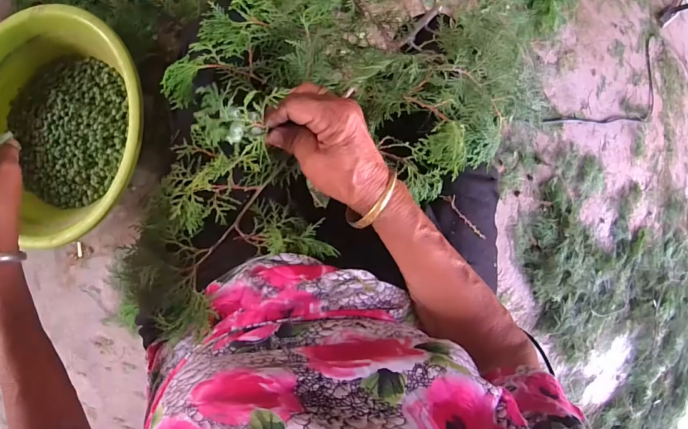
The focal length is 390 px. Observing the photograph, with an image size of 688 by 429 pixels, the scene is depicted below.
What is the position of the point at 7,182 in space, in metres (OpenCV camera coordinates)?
(-0.266, -0.022, 0.221)

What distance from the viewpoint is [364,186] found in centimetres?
30.2

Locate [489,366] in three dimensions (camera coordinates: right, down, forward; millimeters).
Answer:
(129, 126, 291)

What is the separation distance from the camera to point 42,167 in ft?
2.033

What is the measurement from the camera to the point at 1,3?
560 mm

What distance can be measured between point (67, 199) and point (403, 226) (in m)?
0.706

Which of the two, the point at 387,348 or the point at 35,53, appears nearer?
the point at 387,348

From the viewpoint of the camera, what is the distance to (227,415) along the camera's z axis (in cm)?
18.6

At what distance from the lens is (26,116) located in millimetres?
603

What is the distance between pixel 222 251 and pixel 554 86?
92.7 cm

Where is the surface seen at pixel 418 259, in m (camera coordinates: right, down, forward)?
(0.063, 0.037, 0.317)

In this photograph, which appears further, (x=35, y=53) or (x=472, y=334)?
(x=35, y=53)

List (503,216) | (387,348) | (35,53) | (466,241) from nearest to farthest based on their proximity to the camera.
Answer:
(387,348)
(466,241)
(35,53)
(503,216)

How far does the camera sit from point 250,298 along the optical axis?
0.295m

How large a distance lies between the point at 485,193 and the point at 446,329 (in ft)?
0.480

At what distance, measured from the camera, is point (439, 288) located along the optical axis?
0.315 metres

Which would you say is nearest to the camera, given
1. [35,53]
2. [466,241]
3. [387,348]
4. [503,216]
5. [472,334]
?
[387,348]

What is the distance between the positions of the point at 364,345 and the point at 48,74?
2.675ft

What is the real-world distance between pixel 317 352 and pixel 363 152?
0.498 feet

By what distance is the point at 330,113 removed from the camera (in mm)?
287

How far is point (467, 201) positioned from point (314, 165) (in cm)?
17.2

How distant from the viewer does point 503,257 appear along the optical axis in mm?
884
